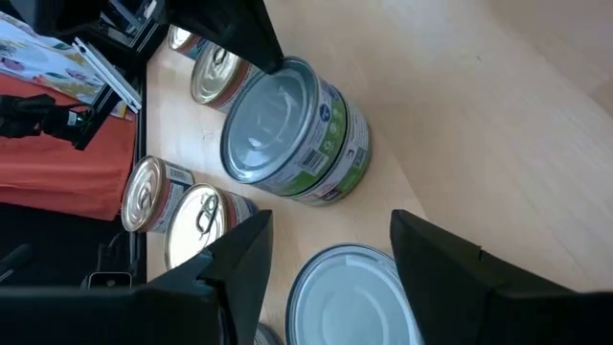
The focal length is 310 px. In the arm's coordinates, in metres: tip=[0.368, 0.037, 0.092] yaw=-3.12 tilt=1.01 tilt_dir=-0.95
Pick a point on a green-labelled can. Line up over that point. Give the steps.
Green-labelled can: pixel (283, 132)
Where the gripper would land: (433, 255)
Error right in the image ≈ -0.052 m
Error up in the image ≈ 0.069 m
Image right, in the arm's axes = (cos(yaw), sin(yaw)) = (cos(-3.12), sin(-3.12)) = (-1.000, -0.022)
Image up, in the arm's axes = (-sin(yaw), cos(yaw)) = (0.022, -1.000)
Move = error right * image right + error up * image up = -0.052 * (-1.000, -0.022) + 0.069 * (0.022, -1.000) = (0.054, -0.068) m
Target = tip + move = (0.368, 0.037) + (0.054, -0.068) = (0.422, -0.031) m
Length of the move = sqrt(0.054^2 + (-0.068)^2) = 0.087 m
Lined up before the move (within 0.02 m)? 0.087 >= 0.02, so no
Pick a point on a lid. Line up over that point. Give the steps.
Lid: pixel (269, 121)
Where the gripper would land: (433, 255)
Error right in the image ≈ -0.063 m
Error up in the image ≈ 0.081 m
Image right, in the arm's axes = (cos(yaw), sin(yaw)) = (cos(-3.12), sin(-3.12)) = (-1.000, -0.022)
Image up, in the arm's axes = (-sin(yaw), cos(yaw)) = (0.022, -1.000)
Move = error right * image right + error up * image up = -0.063 * (-1.000, -0.022) + 0.081 * (0.022, -1.000) = (0.065, -0.080) m
Target = tip + move = (0.368, 0.037) + (0.065, -0.080) = (0.433, -0.043) m
Length of the move = sqrt(0.065^2 + (-0.080)^2) = 0.103 m
Lined up before the move (within 0.02 m)? 0.103 >= 0.02, so no
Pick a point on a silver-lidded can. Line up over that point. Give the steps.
Silver-lidded can: pixel (160, 180)
Where the gripper would land: (433, 255)
Error right in the image ≈ -0.249 m
Error up in the image ≈ 0.095 m
Image right, in the arm's axes = (cos(yaw), sin(yaw)) = (cos(-3.12), sin(-3.12)) = (-1.000, -0.022)
Image up, in the arm's axes = (-sin(yaw), cos(yaw)) = (0.022, -1.000)
Move = error right * image right + error up * image up = -0.249 * (-1.000, -0.022) + 0.095 * (0.022, -1.000) = (0.251, -0.090) m
Target = tip + move = (0.368, 0.037) + (0.251, -0.090) = (0.619, -0.053) m
Length of the move = sqrt(0.251^2 + (-0.090)^2) = 0.267 m
Lined up before the move (within 0.02 m)? 0.267 >= 0.02, so no
